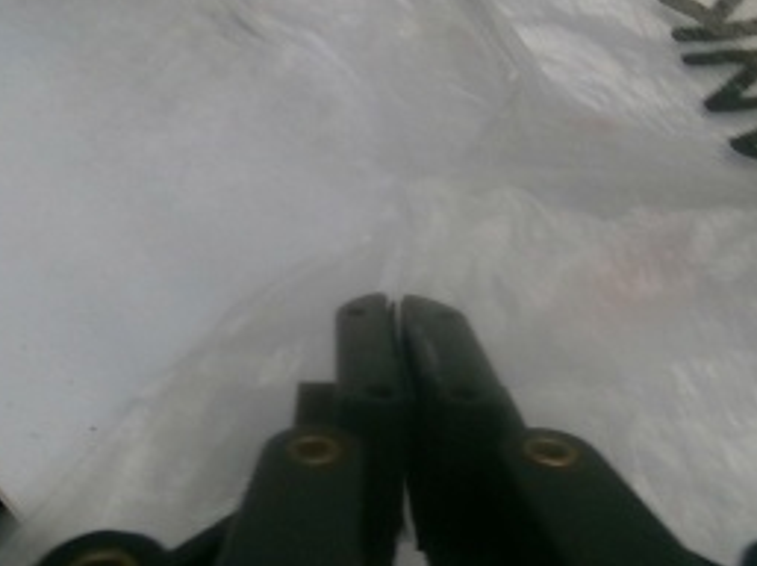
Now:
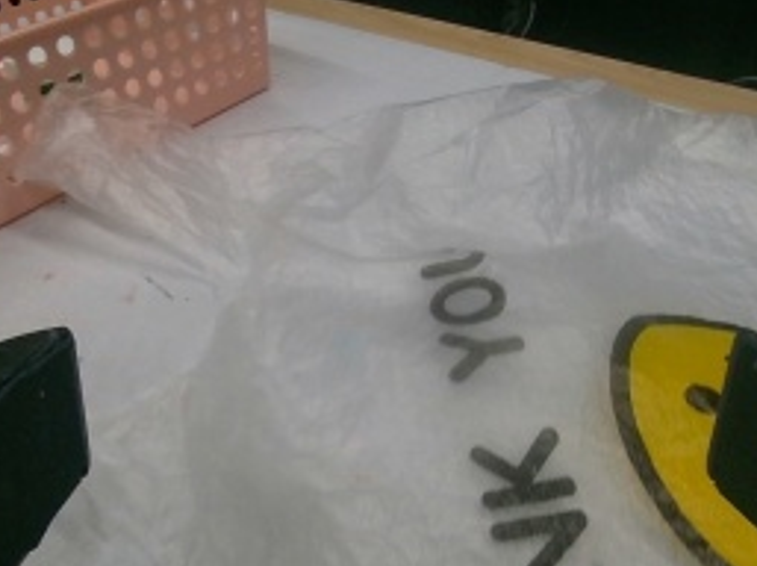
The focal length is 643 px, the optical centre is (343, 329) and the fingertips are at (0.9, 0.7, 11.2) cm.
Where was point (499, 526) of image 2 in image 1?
[690, 55]
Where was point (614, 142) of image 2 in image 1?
out of view
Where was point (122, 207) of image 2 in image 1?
out of view
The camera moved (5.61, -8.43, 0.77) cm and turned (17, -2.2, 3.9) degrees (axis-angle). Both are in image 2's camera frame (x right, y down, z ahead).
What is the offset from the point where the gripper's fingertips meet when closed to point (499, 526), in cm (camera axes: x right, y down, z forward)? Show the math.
Same point in image 1: (690, 55)
Lens distortion: small
Without the rotation = (690, 55) rotated by (-17, 2.2, -3.9) degrees = (681, 235)
Parallax in y = 235 - 526 = -291 px
Pixels from centre = 235 - 329 = -94 px
Depth = (focal length * move down - pixels from centre * move ahead) / parallax = (643 * (-8.43) - (-94) * 0.77) / (-291) = (-5420.49 - (-72.38)) / (-291) = -5348.11 / (-291) = 18.4 cm
Right of the camera = (x - centre x) * depth / focal length = (499 - 343) * 18.4 / 643 = 4.5 cm
Down from the camera = (y - centre y) * depth / focal length = (526 - 329) * 18.4 / 643 = 5.6 cm
From the fingertips = (right, down, depth) - fingertips = (4.5, 5.6, 18.4) - (0.9, 0.7, 11.2) = (3.6, 4.9, 7.2) cm
Between the fingers? no
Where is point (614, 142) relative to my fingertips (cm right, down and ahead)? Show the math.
Same point in image 1: out of view, so can't triangulate
Depth by eye ≈ 30.3 cm
Right of the camera ≈ 12.9 cm
Down from the camera ≈ -8.9 cm
From the fingertips = (right, down, depth) - fingertips = (12.9, -8.9, 30.3) - (0.9, 0.7, 11.2) = (12.0, -9.6, 19.1) cm
Between the fingers? no
